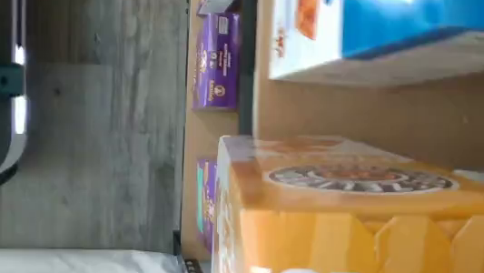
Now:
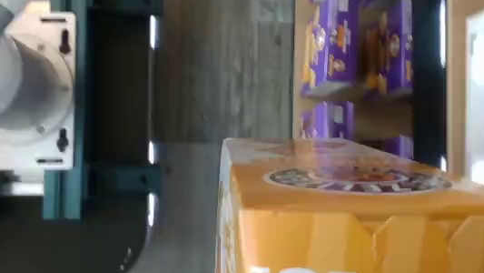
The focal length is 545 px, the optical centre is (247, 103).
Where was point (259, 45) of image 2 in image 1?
out of view
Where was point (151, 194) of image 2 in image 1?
[17, 100]
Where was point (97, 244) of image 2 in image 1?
out of view
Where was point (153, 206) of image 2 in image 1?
[24, 114]
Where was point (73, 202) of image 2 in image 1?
out of view
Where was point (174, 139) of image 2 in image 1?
[65, 60]
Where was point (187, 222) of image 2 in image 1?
[79, 144]
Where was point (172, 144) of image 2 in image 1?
[62, 64]
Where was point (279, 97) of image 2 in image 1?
[177, 19]
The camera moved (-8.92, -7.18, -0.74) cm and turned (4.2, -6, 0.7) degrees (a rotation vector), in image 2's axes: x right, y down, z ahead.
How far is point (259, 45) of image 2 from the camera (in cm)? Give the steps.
Same point in image 1: out of view, so can't triangulate
Depth by eye ≈ 109.7 cm
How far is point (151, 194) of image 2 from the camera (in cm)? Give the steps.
Same point in image 1: (17, 100)
Lens distortion: small
Without the rotation = (17, 100) rotated by (-4.2, 6, -0.7) degrees = (81, 142)
Parallax in x = 81 - 151 = -70 px
Pixels from centre = 81 - 247 = -166 px
Depth = (focal length × move right - pixels from centre × move ahead) / parallax = (545 × (-8.92) - (-166) × (-0.74)) / (-70) = (-4861.4 - 122.84) / (-70) = -4984.24 / (-70) = 71.2 cm
